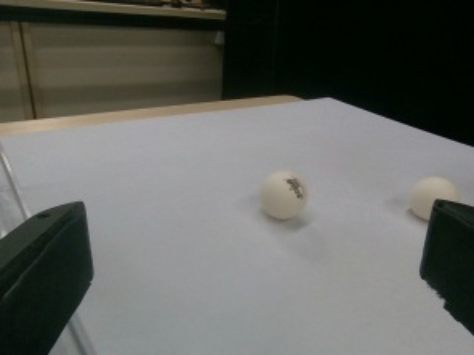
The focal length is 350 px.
depth of the ping-pong ball at (284, 187) 27.0 centimeters
What is the direct line distance between the white ball at (434, 187) and the ping-pong ball at (284, 187)? 13.9 centimeters
How much is the width of the ping-pong ball at (284, 187)? 3.5 centimeters
